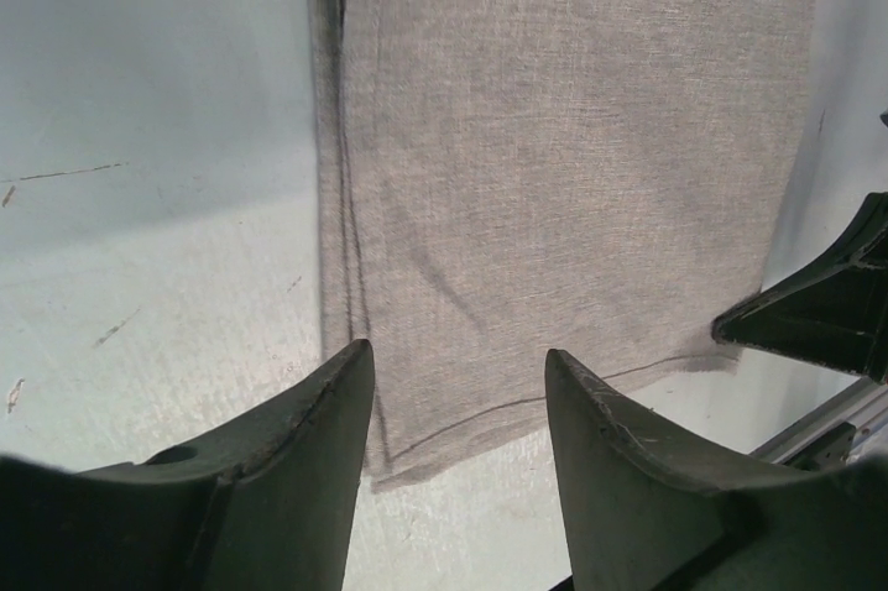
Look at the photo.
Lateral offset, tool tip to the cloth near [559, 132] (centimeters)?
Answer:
right: 4.5 cm
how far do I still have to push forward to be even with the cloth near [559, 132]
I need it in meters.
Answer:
about 0.123 m
